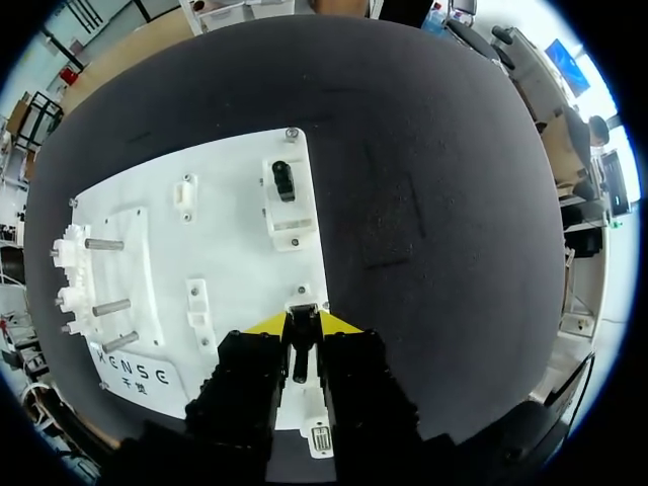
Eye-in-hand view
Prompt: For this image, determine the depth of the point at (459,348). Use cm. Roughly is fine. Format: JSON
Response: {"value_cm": 15}

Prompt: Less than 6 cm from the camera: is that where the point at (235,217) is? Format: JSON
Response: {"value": false}

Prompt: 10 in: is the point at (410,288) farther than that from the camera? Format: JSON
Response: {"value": false}

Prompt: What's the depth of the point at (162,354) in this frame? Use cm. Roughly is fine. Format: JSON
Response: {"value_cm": 13}

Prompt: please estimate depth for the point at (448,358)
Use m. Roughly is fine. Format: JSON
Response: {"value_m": 0.15}

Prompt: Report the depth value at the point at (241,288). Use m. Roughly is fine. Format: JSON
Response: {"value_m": 0.14}

